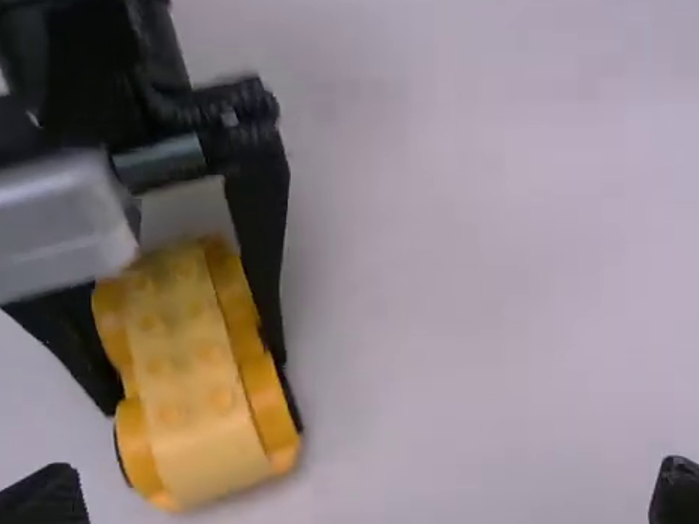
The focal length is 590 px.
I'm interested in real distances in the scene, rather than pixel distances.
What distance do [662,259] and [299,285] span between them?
157 millimetres

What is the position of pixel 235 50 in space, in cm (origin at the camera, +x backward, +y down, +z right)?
(-31.2, -11.0, -5.9)

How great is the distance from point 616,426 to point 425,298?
0.088 m

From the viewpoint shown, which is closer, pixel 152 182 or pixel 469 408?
pixel 152 182

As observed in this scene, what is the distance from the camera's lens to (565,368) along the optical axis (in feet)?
0.756

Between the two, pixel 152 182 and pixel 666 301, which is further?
pixel 666 301

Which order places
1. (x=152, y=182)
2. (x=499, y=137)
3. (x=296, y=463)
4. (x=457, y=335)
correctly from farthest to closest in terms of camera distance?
(x=499, y=137), (x=457, y=335), (x=296, y=463), (x=152, y=182)

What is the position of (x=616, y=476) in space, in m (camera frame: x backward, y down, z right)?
(-0.211, 0.079, 0.098)

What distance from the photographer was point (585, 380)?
8.98 inches

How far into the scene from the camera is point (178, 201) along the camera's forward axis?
0.886 ft

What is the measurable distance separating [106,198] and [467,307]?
0.517ft

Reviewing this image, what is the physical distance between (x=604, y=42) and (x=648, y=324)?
161mm

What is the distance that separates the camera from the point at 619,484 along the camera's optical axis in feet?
0.688

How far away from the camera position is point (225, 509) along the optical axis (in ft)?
0.684

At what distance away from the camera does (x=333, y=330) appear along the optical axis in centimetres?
24.0

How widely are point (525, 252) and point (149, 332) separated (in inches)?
6.14

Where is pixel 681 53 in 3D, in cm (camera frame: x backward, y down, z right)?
(-30.9, -11.0, 17.6)

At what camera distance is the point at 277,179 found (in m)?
0.184

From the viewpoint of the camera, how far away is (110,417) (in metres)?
0.225

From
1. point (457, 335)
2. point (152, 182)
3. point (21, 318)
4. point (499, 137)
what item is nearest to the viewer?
point (152, 182)

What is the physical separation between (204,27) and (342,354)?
0.652ft

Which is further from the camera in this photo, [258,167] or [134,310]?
[134,310]

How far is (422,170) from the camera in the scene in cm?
27.5
